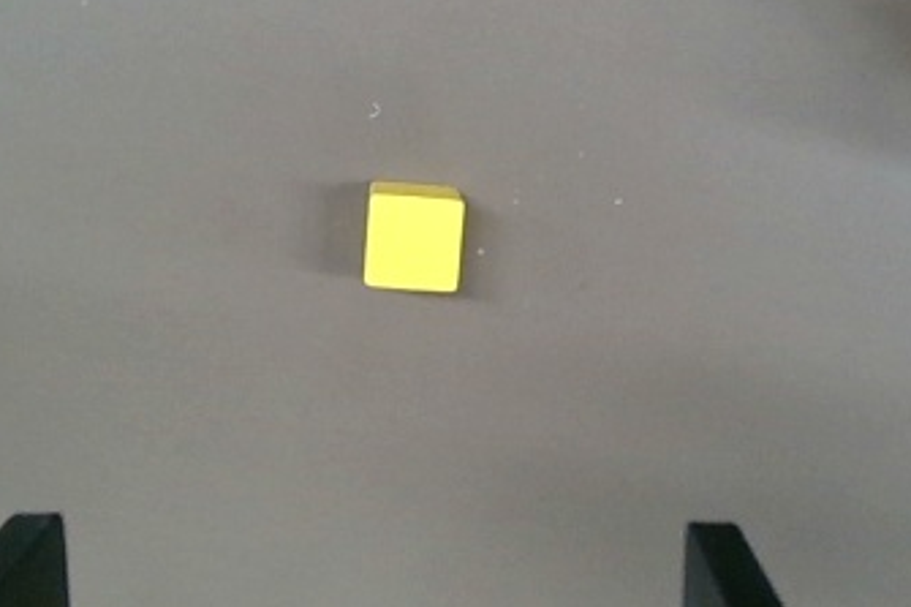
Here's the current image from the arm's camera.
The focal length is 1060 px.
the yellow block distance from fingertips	38.7 cm
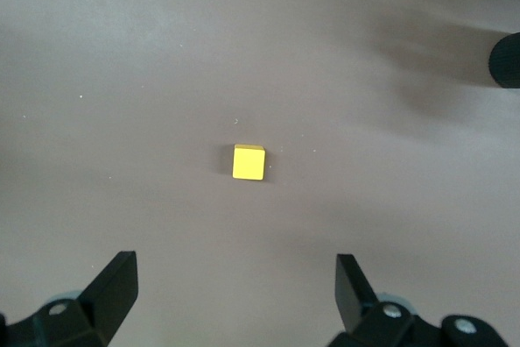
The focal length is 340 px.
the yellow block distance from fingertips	38.7 cm
